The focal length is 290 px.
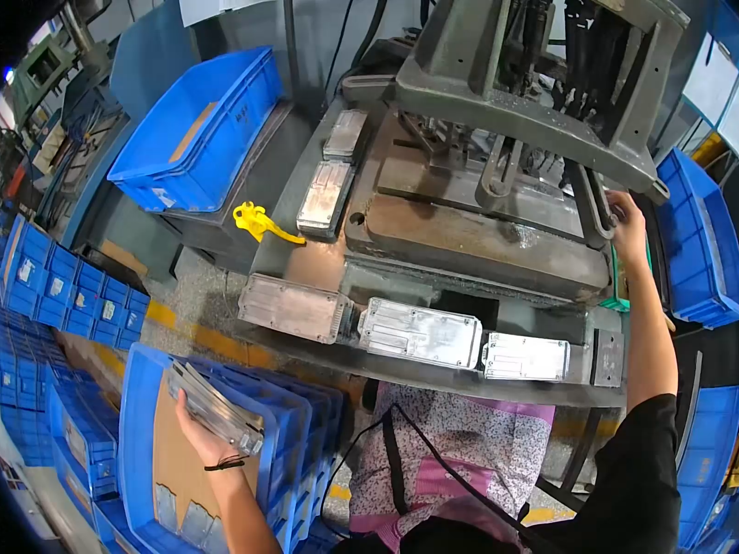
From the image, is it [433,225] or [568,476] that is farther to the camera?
[568,476]

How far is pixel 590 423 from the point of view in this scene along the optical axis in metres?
0.73

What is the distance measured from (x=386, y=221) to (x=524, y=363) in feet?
0.99

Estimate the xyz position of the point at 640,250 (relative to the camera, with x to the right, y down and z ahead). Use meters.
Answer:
(0.403, -0.041, 0.278)

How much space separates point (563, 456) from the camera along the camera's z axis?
2.863ft

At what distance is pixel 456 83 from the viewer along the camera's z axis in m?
0.23

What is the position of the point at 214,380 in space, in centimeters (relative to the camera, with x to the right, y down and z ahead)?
(-25.1, 16.3, 38.5)

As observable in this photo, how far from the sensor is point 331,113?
0.59 metres

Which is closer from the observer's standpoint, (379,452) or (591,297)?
(591,297)

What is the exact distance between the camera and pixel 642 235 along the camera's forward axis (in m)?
0.28

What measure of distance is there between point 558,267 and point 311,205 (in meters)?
0.43

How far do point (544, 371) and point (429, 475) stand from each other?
0.934ft

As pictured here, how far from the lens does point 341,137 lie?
563mm

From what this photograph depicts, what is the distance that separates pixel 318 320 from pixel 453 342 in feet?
0.59

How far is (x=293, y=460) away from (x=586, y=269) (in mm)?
643

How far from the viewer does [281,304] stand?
38.2 centimetres

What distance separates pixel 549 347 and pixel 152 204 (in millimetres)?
1038

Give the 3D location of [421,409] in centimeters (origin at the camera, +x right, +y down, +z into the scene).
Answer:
(10.3, 27.2, 52.9)

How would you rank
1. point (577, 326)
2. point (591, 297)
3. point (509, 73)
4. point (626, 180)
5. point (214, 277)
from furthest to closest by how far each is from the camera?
point (214, 277) > point (577, 326) > point (591, 297) > point (509, 73) > point (626, 180)

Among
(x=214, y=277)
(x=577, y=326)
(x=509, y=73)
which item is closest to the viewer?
(x=509, y=73)

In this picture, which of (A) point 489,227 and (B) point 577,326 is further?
(B) point 577,326

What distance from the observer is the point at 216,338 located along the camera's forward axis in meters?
1.19

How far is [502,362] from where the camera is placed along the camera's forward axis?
379 millimetres
